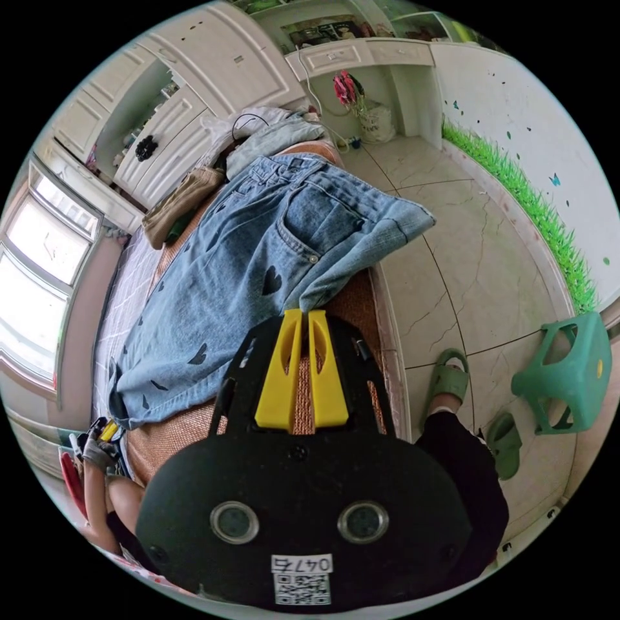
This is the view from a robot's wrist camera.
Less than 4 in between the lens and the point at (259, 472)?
Yes

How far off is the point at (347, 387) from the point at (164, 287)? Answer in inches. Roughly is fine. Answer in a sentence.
The Euclidean distance from the point at (164, 287) to the point at (347, 387) measures 23 in.

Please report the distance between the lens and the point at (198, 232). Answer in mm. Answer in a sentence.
In this image, the depth of the point at (198, 232) is roughly 386 mm.

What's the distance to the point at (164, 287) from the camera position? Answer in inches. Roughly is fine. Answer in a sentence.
Relative to the camera, the point at (164, 287) sits at a depth of 17 in.

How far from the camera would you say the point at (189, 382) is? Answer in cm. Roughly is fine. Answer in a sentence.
The estimated depth of the point at (189, 382) from the camera is 22 cm.

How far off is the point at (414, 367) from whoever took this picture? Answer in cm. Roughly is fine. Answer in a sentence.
Seen from the camera, the point at (414, 367) lies at a depth of 60 cm.

